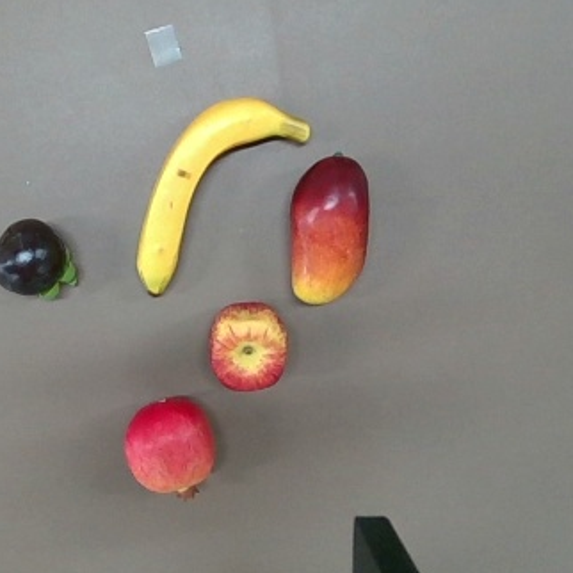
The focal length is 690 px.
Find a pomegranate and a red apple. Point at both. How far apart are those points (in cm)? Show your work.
Pomegranate: pixel (169, 443), depth ~ 55.6 cm
Red apple: pixel (250, 333), depth ~ 55.4 cm
Offset in the image plane ~ 11.0 cm
Depth offset = 55.6 - 55.4 = 0.2 cm
Straight-line distance = sqrt(offset in the image plane**2 + depth offset**2) = sqrt(11.0**2 + 0.2**2) = 11.0 cm
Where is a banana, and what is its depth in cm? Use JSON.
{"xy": [234, 123], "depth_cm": 54.8}
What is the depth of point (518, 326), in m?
0.60
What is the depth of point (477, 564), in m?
0.64
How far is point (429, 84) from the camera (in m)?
0.58
